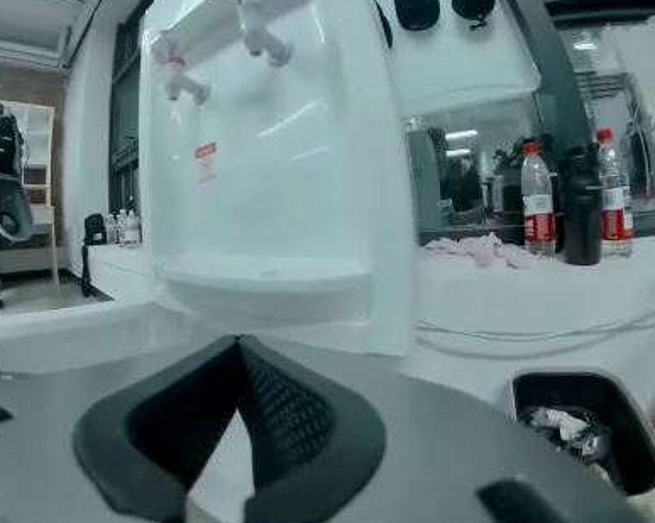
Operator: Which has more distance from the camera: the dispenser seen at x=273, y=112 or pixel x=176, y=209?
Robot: Pixel x=176, y=209.
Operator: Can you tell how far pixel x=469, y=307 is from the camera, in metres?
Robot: Around 0.44 metres.
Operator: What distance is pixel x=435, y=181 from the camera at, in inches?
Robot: Around 32 inches.
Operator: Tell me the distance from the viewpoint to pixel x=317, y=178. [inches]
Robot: Around 8 inches.
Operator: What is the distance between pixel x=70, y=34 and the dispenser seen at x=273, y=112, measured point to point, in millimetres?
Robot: Around 3672 millimetres.
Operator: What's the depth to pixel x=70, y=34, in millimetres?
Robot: Around 1159 millimetres.
